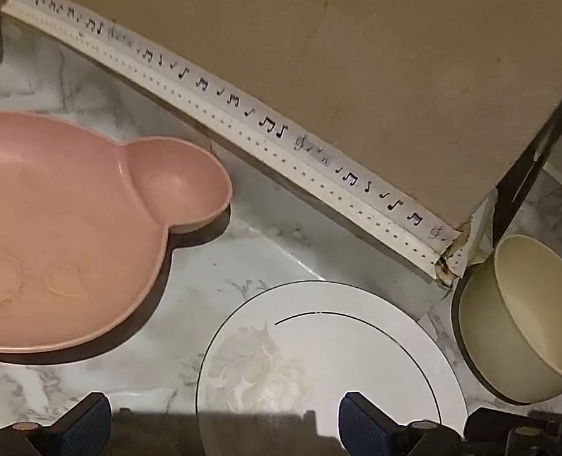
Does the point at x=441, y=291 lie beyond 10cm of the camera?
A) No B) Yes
B
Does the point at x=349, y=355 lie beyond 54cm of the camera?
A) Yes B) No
B
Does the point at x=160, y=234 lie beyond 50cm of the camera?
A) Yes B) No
B
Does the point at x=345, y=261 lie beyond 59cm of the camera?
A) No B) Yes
A
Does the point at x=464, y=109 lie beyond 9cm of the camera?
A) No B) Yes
B
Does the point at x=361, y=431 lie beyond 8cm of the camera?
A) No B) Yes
B
